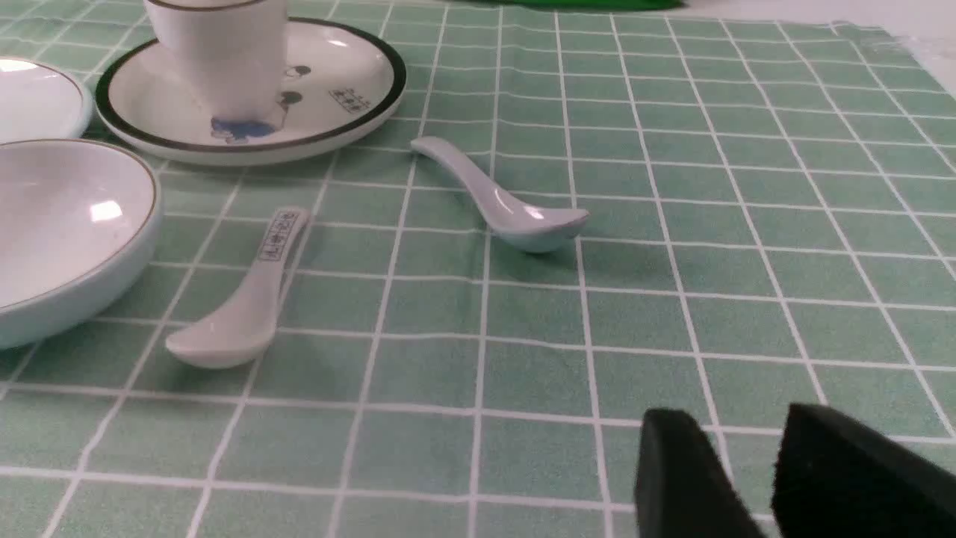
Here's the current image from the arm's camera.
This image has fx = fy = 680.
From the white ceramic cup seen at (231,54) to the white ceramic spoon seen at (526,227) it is 19.8 centimetres.
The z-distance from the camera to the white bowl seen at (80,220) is 34.1 centimetres.
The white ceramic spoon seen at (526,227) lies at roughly 34.3 centimetres from the camera.
